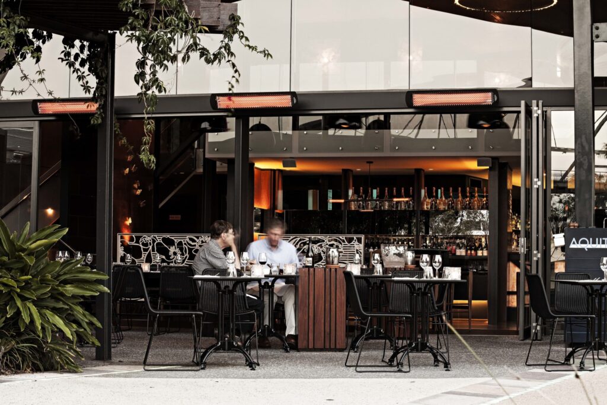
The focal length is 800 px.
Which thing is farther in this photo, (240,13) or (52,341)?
(240,13)

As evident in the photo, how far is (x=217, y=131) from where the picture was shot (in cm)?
1173

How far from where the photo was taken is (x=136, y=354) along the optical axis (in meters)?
7.73

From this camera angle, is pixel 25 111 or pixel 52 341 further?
pixel 25 111

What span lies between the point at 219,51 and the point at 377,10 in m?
4.44

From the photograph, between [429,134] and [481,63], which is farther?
[429,134]

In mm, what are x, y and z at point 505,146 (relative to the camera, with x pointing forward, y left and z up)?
(11547, -2916, 803)

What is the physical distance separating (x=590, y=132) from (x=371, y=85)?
275cm

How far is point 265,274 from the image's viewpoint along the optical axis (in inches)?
311

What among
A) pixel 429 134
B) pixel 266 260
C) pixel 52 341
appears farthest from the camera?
pixel 429 134

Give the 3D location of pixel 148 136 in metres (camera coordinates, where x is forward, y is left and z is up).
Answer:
(6.49, 1.26, 0.54)

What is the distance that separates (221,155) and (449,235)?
3.90 meters

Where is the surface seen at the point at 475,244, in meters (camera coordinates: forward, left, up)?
(12.91, -2.77, -0.68)

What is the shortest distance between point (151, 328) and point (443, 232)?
5233mm

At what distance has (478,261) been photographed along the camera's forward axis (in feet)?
40.7

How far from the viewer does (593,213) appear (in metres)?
8.54

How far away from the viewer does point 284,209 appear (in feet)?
46.9

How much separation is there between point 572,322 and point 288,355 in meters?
2.91

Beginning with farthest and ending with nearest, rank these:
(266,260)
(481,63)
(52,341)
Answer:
(481,63), (266,260), (52,341)

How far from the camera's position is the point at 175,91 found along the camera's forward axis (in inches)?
400

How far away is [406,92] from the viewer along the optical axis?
9586 millimetres

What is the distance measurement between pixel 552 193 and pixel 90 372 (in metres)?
5.86

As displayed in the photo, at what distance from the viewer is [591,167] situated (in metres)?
8.57
